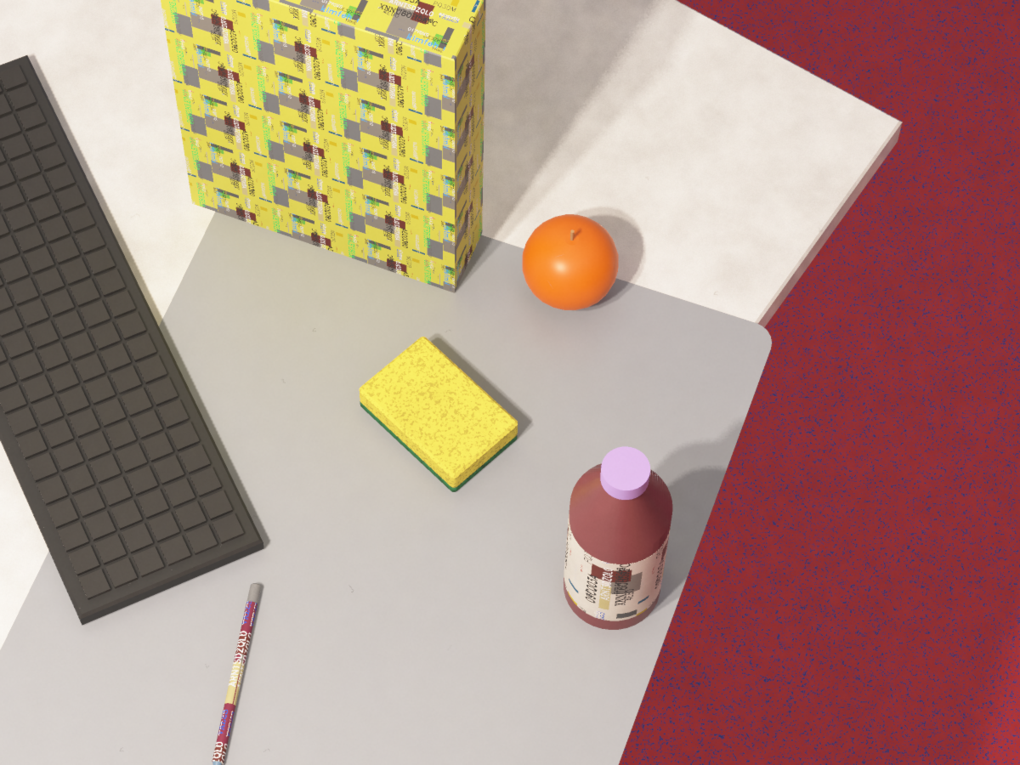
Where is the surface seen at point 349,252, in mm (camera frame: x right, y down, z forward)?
(-113, -91, 1962)

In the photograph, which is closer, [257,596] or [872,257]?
[257,596]

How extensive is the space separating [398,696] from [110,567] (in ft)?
0.685

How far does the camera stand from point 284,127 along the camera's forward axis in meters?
1.850

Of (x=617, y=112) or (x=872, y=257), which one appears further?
(x=872, y=257)

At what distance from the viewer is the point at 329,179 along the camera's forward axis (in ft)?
6.187

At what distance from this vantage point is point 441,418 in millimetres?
1881

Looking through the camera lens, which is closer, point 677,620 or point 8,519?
point 8,519

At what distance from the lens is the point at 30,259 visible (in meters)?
1.943

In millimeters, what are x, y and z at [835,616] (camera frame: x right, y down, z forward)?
(324, 233, 2774)

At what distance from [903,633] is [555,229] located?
3.258ft

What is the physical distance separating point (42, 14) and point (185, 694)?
1.829ft

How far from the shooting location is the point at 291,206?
76.21 inches

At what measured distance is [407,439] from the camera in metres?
1.880

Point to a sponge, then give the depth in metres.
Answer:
[439,414], 1.882 metres

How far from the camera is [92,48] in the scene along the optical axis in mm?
2050

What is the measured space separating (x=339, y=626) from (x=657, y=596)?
0.210m

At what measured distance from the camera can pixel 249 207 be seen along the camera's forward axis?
196.0 centimetres
